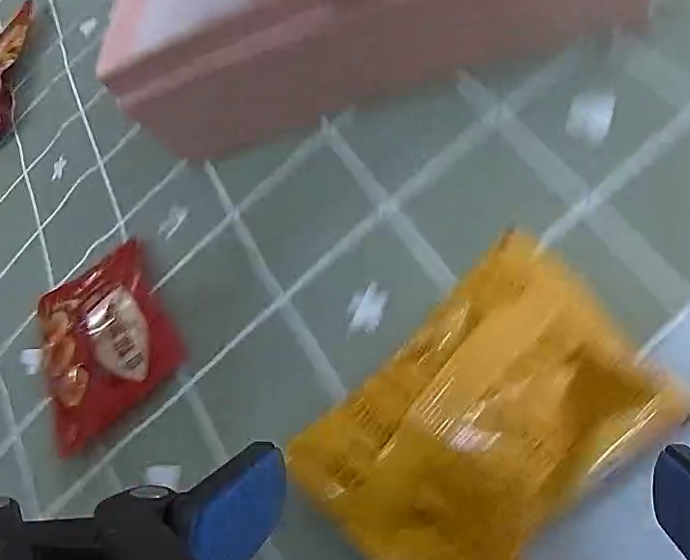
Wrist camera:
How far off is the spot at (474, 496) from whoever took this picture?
about 0.180 meters
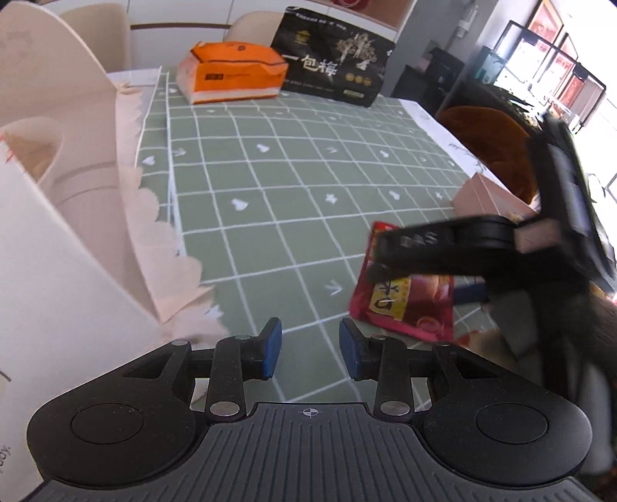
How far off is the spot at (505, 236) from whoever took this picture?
about 0.122 meters
